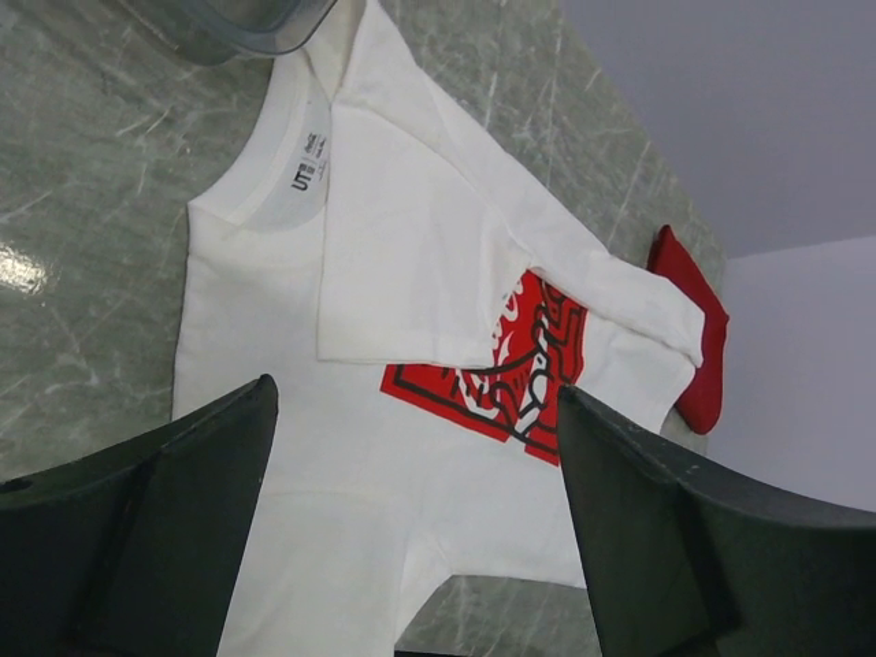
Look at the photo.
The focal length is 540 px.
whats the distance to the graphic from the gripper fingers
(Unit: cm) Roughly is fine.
38 centimeters
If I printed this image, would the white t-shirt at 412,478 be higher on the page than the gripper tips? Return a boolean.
False
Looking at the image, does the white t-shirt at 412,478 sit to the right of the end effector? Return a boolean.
False
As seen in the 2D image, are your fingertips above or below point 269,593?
Above
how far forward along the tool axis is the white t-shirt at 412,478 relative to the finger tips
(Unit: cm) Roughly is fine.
10 centimeters
